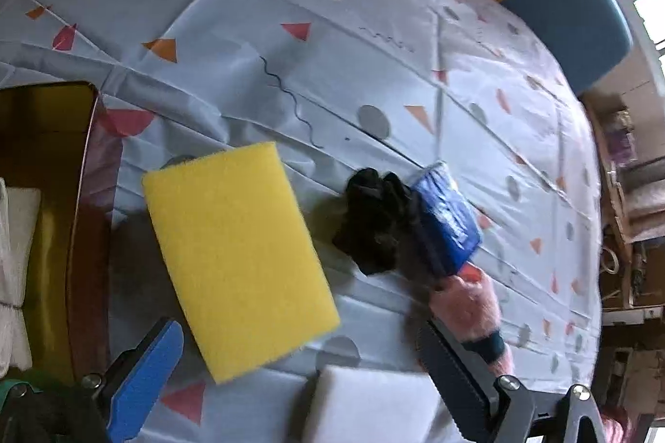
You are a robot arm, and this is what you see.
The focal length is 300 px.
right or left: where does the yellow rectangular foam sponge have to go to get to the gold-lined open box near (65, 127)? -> left
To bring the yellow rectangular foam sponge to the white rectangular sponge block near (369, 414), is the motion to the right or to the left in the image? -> right
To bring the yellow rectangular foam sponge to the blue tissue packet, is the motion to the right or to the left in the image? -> right
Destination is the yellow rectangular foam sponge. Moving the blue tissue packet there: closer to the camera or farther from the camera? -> closer
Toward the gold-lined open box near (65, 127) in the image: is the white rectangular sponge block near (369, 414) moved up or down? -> up
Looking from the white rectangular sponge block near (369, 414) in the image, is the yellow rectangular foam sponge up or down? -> up
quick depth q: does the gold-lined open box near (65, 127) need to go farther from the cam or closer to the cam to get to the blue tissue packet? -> farther
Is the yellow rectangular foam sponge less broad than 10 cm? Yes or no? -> yes
